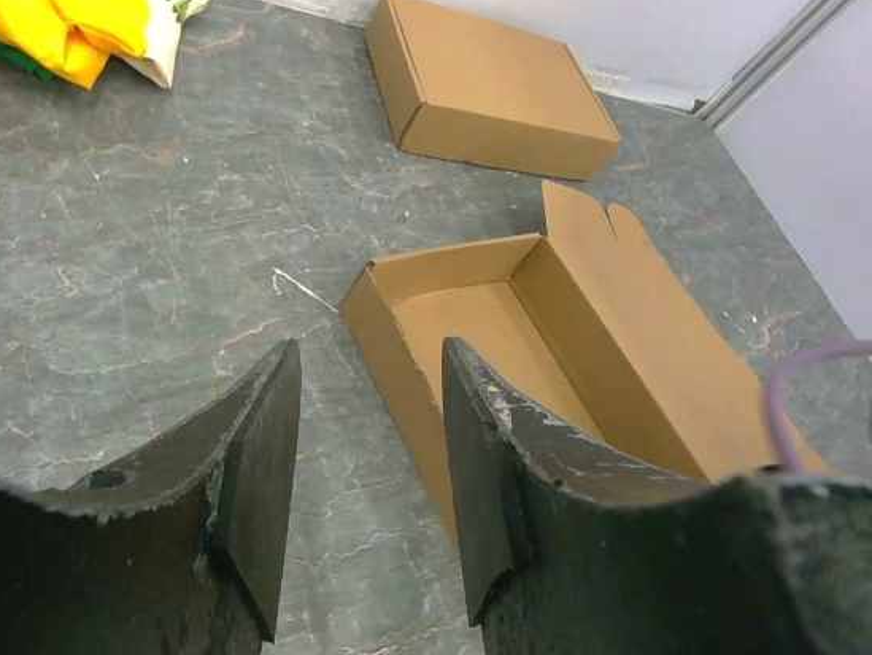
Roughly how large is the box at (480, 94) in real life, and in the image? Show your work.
True span ≈ 28.7 cm
Edges: (374, 64), (618, 134)
Span in pixels = √((618 − 374)² + (134 − 64)²) = 254 px
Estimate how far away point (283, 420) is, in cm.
11.6
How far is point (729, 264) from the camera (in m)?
0.760
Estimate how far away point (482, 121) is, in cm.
62.0
